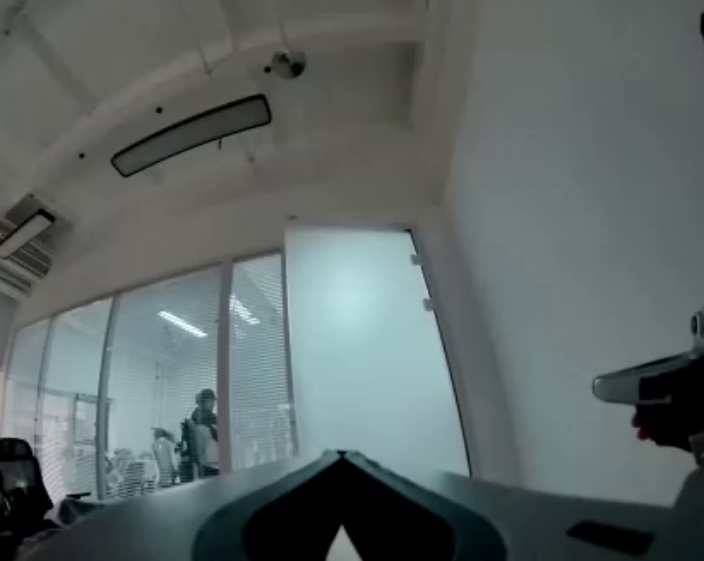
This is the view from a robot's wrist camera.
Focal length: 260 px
Q: Give me the range from the camera to the door located at 357,375. [feet] No need to be exact. Reply in plain English.
A: It's 4 feet away.
Q: If I'm looking through this camera, how far away is pixel 429,195? [feet] No need to be exact. Reply in plain English.
A: Estimated at 7 feet.
Q: Is pixel 518,467 or pixel 132,192 the nearer one? Reply in plain English.
A: That would be pixel 518,467.
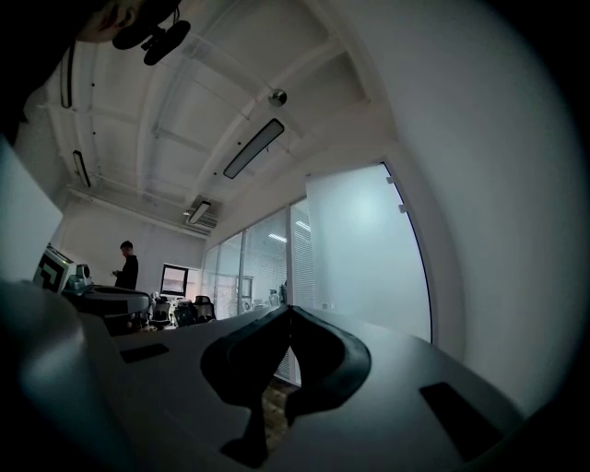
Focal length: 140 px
Q: Give me the range from the camera to pixel 390,218. [feet] No need to be exact. Reply in plain English.
A: It's 4 feet away.
Q: If I'm looking through this camera, how far away is pixel 230,300? [feet] No need to be exact. Reply in plain English.
A: Estimated at 8 feet.
Q: Is pixel 244,237 or pixel 208,183 the nearer one? Reply in plain English.
A: That would be pixel 244,237.
